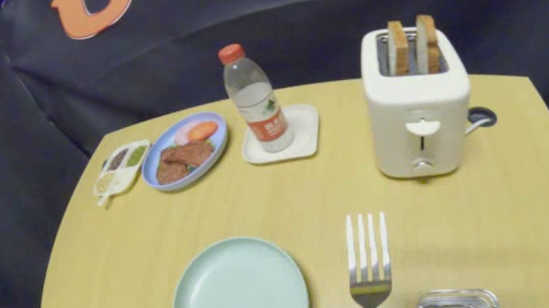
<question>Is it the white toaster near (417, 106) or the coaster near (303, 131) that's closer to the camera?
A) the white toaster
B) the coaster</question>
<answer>A) the white toaster</answer>
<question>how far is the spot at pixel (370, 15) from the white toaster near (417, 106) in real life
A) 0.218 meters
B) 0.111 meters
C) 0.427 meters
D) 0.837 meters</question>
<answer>C) 0.427 meters</answer>
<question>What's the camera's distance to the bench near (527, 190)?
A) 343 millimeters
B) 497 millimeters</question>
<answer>A) 343 millimeters</answer>
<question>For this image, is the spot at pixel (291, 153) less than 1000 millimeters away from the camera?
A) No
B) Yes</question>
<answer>B) Yes</answer>
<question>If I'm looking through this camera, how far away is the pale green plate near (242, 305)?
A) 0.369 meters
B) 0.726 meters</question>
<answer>A) 0.369 meters</answer>
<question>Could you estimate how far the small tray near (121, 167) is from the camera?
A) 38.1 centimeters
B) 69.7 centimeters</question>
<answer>B) 69.7 centimeters</answer>
